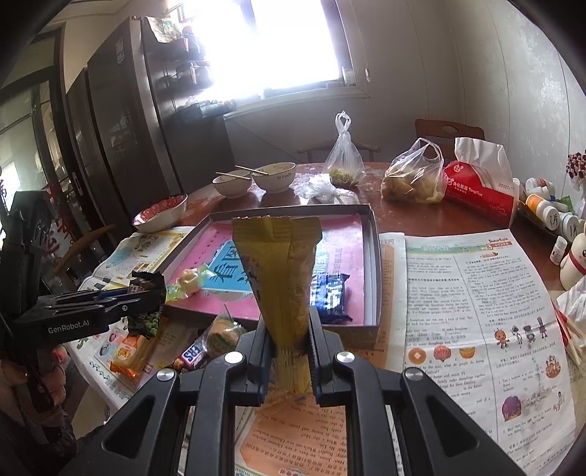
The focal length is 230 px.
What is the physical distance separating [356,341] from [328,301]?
0.152 feet

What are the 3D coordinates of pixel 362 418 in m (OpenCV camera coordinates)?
(0.019, 0.044, 0.047)

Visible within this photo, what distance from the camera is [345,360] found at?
0.074 meters

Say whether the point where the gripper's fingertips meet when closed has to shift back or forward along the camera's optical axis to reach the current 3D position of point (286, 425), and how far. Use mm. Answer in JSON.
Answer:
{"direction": "forward", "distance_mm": 19}

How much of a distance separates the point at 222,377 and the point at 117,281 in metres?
0.453

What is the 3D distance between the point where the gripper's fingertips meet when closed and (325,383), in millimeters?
63

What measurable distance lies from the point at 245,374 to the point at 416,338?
0.613 ft

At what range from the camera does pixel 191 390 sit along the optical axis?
0.061 metres

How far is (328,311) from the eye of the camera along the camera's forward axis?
0.198m

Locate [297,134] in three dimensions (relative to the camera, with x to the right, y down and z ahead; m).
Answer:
(0.045, -0.746, 1.236)

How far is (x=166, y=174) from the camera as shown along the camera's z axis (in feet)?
2.854

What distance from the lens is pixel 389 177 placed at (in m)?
0.408

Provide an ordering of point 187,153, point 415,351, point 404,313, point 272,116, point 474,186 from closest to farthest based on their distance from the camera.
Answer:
point 415,351, point 404,313, point 474,186, point 187,153, point 272,116

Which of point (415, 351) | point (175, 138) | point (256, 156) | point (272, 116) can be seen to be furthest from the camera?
point (256, 156)

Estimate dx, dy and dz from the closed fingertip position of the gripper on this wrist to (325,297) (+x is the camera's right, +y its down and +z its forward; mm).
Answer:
(32, 3, 82)

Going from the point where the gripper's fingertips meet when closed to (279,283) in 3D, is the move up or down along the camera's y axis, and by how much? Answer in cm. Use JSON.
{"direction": "up", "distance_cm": 2.7}

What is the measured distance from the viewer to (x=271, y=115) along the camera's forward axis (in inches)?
46.79

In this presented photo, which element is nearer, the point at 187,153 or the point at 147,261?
the point at 147,261

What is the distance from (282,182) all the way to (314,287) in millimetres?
370

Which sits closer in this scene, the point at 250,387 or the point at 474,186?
the point at 250,387

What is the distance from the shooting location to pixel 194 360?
0.176 m

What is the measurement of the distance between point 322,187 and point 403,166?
18.0 cm

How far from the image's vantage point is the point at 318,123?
1.168 metres

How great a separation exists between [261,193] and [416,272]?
0.448 meters

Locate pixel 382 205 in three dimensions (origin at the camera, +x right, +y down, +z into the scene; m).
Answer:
(0.183, -0.102, 0.417)

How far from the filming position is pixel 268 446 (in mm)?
134

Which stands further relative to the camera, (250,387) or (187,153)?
(187,153)
